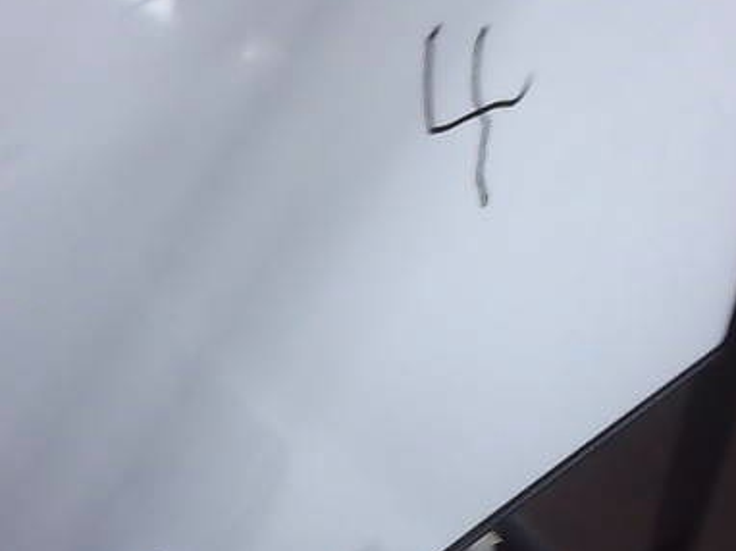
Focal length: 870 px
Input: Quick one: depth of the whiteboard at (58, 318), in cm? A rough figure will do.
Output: approximately 29 cm
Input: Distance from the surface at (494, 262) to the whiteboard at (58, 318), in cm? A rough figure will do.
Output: approximately 22 cm
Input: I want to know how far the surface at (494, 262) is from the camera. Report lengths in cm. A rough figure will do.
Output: approximately 43 cm
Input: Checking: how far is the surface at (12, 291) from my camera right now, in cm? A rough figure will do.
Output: approximately 27 cm
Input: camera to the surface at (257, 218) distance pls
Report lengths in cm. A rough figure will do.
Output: approximately 32 cm
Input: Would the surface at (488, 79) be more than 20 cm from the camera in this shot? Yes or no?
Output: yes
